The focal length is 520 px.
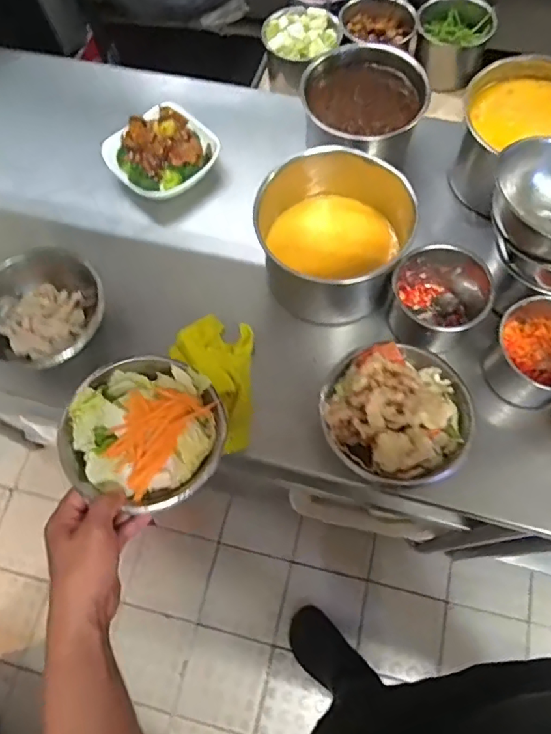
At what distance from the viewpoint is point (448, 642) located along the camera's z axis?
1315mm

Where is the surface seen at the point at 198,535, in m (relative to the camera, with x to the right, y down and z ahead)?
(-0.211, 0.460, 1.416)

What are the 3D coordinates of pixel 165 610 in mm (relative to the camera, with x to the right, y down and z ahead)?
(-289, 638, 1356)

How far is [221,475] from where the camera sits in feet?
4.56

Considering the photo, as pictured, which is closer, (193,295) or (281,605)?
(193,295)

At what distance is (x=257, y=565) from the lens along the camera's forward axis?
1.40 m

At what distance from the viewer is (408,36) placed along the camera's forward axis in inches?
37.93

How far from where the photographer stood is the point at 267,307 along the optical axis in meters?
0.81

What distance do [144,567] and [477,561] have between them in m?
0.87

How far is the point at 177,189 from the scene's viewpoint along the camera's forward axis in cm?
77.8

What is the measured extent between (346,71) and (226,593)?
4.041ft

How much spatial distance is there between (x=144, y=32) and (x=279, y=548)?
5.876 ft

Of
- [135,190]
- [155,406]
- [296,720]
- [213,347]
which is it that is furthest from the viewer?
[296,720]

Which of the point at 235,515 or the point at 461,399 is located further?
the point at 235,515

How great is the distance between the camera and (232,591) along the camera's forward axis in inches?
54.48

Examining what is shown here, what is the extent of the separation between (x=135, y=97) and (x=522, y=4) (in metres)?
1.27

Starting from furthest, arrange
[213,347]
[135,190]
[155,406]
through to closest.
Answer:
[135,190] > [213,347] > [155,406]

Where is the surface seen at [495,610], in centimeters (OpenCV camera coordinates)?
(56.2, 62.2, 132.3)

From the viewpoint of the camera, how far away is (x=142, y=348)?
0.78 metres

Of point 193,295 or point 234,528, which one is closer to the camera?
point 193,295

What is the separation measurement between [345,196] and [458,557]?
1.03 m

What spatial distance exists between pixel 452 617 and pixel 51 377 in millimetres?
1171

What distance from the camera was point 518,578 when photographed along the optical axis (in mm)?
1300
